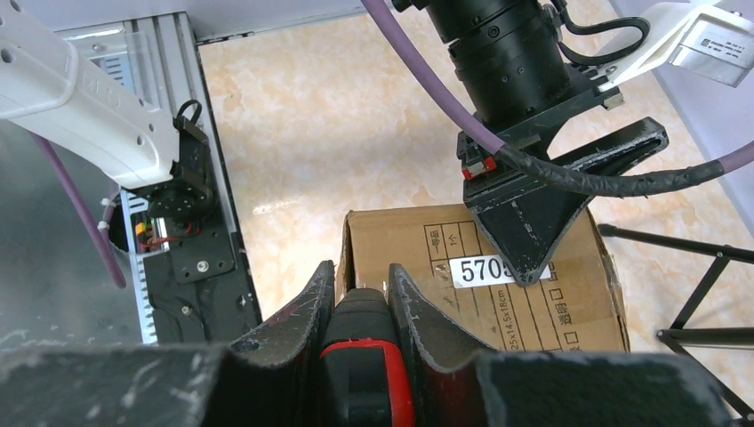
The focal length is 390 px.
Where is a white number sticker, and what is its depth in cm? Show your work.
Pixel: (475, 270)
Endpoints: (480, 256), (483, 286)
Apparent span = √((483 − 480)² + (286 − 256)²) = 30 px
Physical span ≈ 2.0 cm
Depth = focal length × physical span ÷ apparent span = 390 × 2.0 ÷ 30 = 26.0 cm
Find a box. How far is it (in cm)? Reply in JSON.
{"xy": [561, 313], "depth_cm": 25.4}
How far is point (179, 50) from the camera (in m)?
0.559
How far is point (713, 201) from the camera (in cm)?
57.6
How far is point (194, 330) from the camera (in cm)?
44.2
